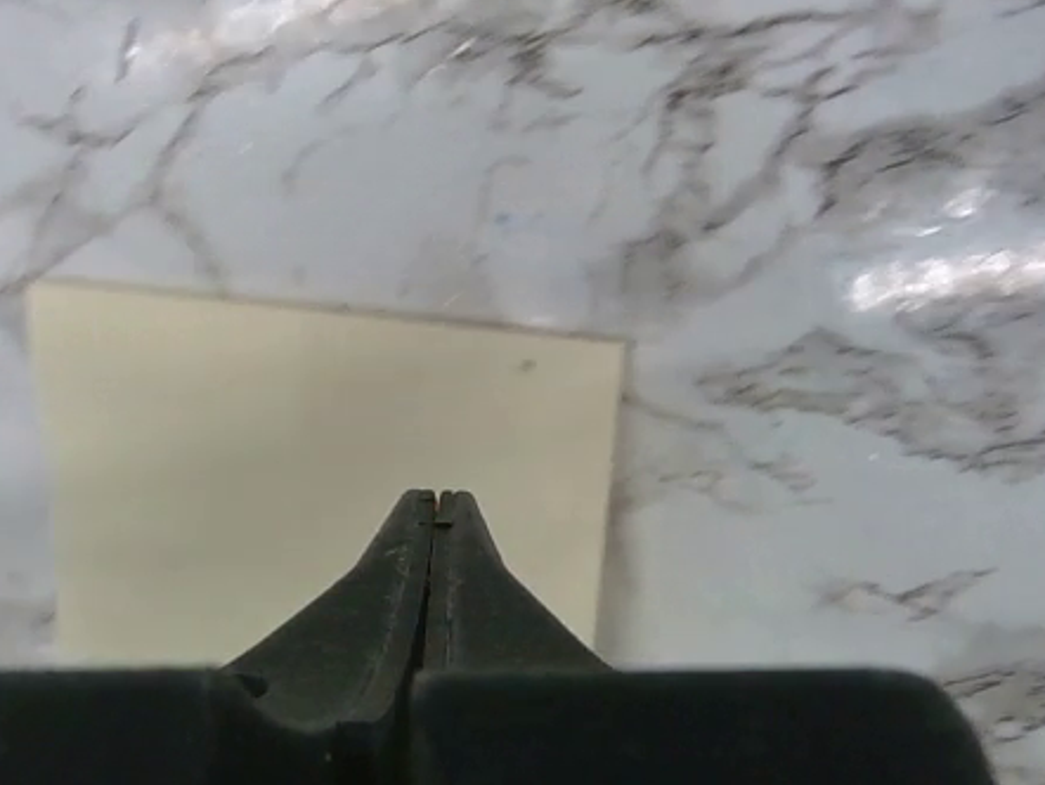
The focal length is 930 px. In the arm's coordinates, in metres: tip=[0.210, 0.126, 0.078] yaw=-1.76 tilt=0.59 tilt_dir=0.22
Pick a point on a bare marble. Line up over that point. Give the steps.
Bare marble: at (826, 109)
Where the gripper would land: (524, 385)
Offset right in the picture ≈ 0.058 m
Offset up in the picture ≈ 0.059 m
Picture right, in the arm's axes = (cos(yaw), sin(yaw)) = (cos(-1.76), sin(-1.76)) = (-0.188, -0.982)
Picture up, in the arm's axes = (-sin(yaw), cos(yaw)) = (0.982, -0.188)
Move = offset right × picture right + offset up × picture up = 0.058 × (-0.188, -0.982) + 0.059 × (0.982, -0.188) = (0.047, -0.068) m
Goal = tip + move = (0.210, 0.126) + (0.047, -0.068) = (0.257, 0.058) m
Distance to move = √(0.047² + (-0.068)²) = 0.083 m
Lined up before moving (within 0.02 m)? 0.083 ≥ 0.02, so no
